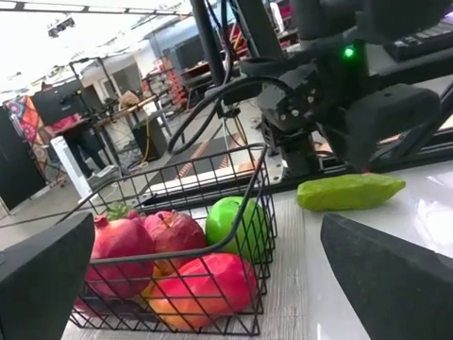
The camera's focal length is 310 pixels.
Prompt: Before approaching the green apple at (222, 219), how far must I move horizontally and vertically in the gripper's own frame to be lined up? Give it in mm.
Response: 37 millimetres right, 121 millimetres down

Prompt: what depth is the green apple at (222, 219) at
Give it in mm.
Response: 363 millimetres

